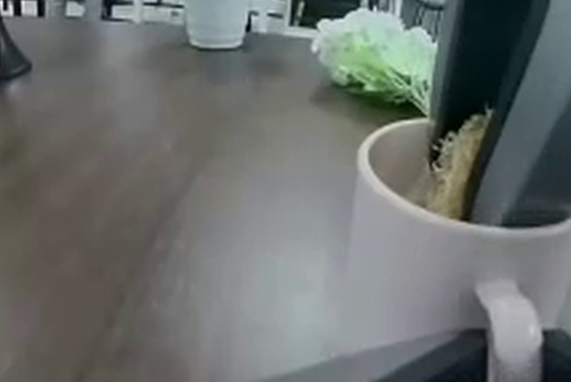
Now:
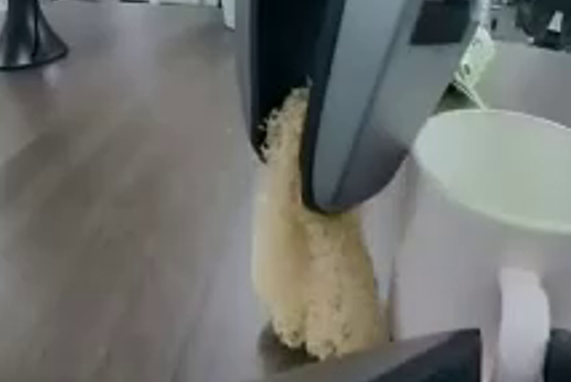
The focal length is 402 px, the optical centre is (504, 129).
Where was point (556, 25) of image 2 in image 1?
hidden
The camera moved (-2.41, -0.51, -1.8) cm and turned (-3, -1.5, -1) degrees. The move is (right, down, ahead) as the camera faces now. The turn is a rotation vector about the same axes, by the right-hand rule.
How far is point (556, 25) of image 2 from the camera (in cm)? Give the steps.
In image 1: hidden, so can't triangulate
Estimated depth: about 318.5 cm
